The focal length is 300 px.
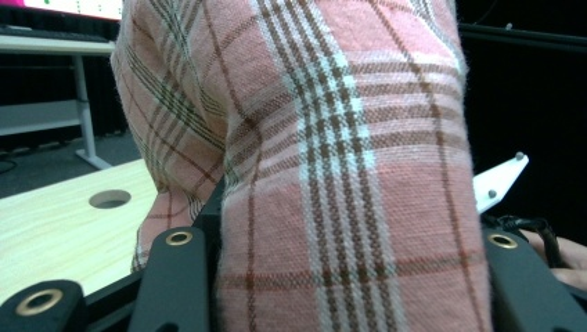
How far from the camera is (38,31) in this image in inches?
57.57

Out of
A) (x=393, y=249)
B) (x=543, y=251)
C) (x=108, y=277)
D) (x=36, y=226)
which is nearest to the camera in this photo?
(x=393, y=249)

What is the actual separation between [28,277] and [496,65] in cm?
122.3

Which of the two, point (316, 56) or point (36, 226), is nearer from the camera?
point (316, 56)

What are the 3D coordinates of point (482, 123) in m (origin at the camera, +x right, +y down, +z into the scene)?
(0.663, -0.149, 1.048)

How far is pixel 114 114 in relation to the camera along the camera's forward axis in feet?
7.300

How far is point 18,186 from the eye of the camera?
156.6cm

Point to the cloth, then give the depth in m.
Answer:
(346, 172), 0.051 m

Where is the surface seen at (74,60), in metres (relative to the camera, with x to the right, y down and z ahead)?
(-1.211, -0.586, 1.643)

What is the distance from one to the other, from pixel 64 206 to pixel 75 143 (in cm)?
215.3

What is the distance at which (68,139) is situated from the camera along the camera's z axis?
81.88 inches

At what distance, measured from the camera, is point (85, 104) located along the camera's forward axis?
175.9cm

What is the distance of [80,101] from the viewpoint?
5.716ft

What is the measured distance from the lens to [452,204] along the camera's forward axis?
0.051 metres

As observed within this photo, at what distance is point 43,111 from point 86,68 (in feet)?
1.526

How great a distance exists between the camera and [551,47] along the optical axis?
33.77 inches

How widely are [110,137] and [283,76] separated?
102.64 inches

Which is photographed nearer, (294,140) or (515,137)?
(294,140)
